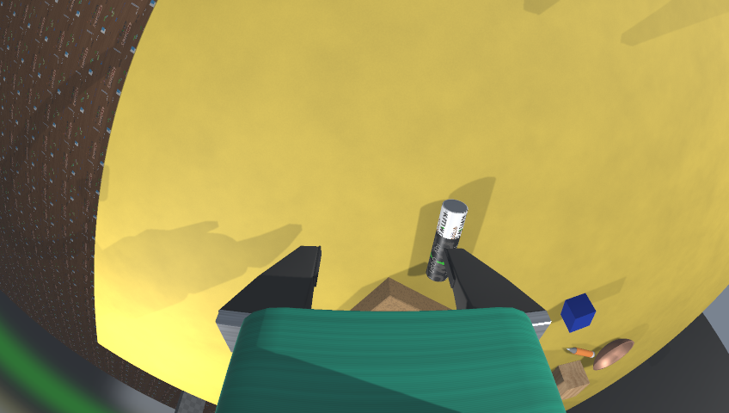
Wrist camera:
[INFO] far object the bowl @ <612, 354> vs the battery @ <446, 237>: The bowl.
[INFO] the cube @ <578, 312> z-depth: 0.26 metres.
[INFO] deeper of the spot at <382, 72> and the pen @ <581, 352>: The pen @ <581, 352>.
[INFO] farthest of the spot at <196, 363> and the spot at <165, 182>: The spot at <196, 363>.
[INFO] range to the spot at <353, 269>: 0.25 metres.
